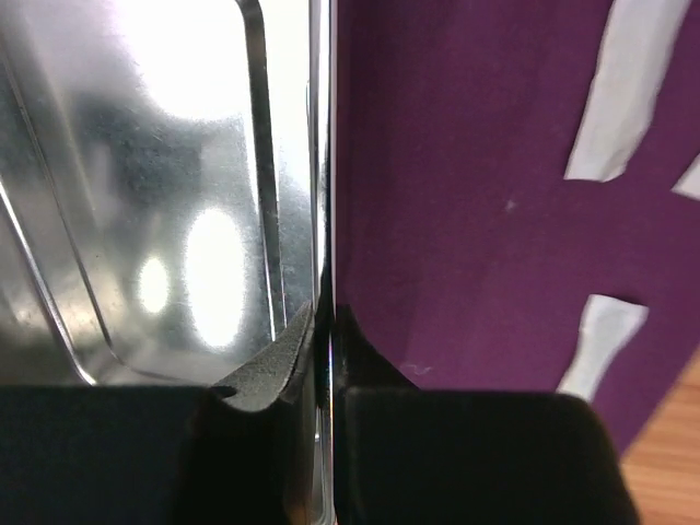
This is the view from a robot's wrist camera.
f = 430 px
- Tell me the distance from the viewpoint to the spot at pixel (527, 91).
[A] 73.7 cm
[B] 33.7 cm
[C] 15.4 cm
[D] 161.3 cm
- C
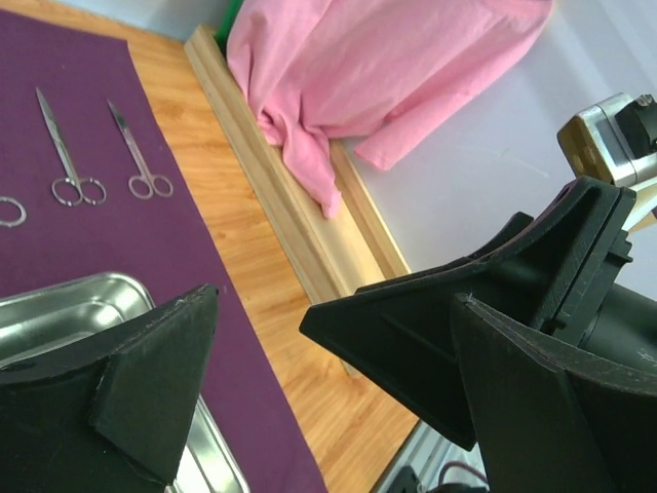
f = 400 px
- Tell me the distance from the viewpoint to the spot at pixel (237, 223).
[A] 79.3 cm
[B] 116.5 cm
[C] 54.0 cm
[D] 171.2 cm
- C
